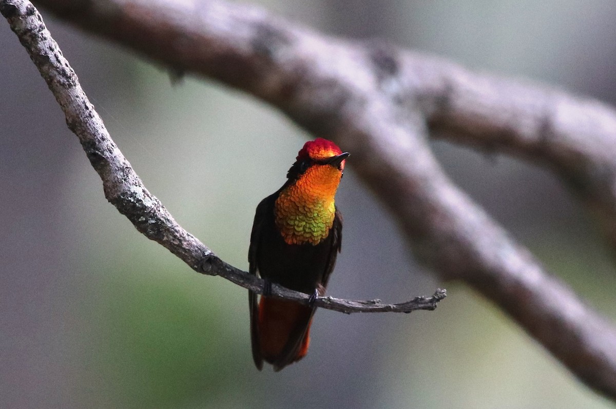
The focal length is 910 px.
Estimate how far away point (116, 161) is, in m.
0.263
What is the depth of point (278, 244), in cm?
28.7
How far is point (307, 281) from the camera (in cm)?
29.7
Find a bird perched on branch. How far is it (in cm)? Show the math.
Pixel: (294, 252)
Opposite edges: (274, 369), (320, 138)
Size in the image = √((320 − 274)² + (369 − 138)²) = 236 px
Physical size ≈ 7.5 cm
Distance from the camera = focal length × physical size ÷ size in the image = 910 × 7.5 ÷ 236 = 28.9 cm
